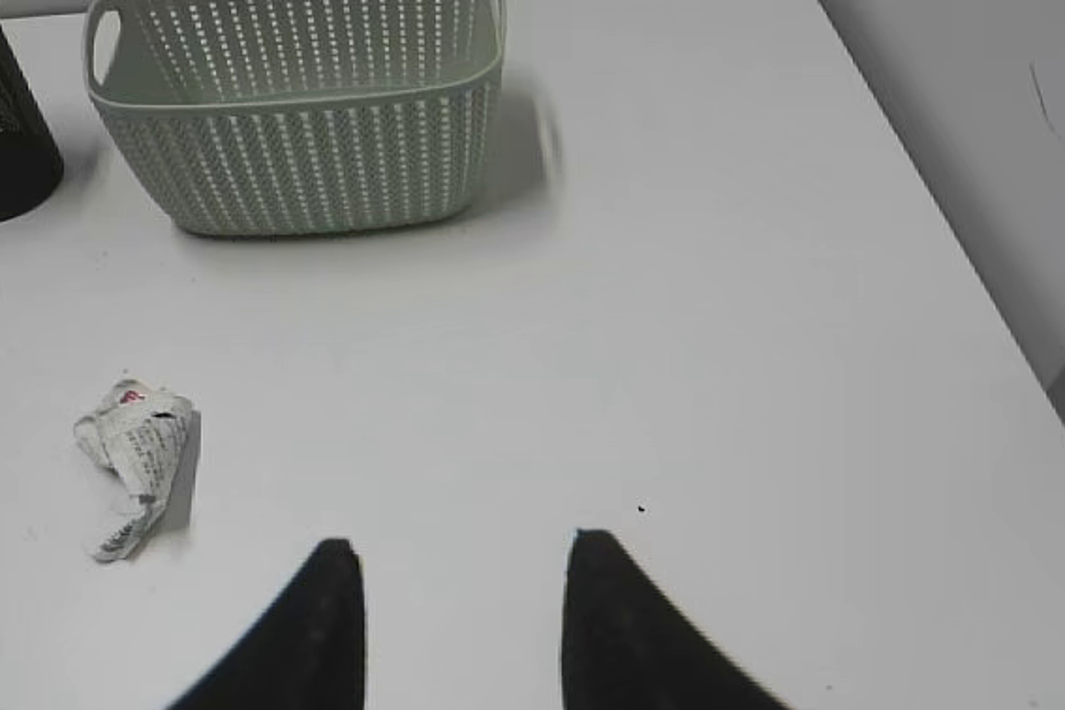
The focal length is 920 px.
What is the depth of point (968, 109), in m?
0.506
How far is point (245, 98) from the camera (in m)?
0.566
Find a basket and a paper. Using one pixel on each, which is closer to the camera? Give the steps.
Basket: at (322, 111), depth ≈ 42.0 cm
Paper: at (136, 461), depth ≈ 37.9 cm
Comparison: 37.9 < 42.0
Answer: paper
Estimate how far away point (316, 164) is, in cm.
44.7
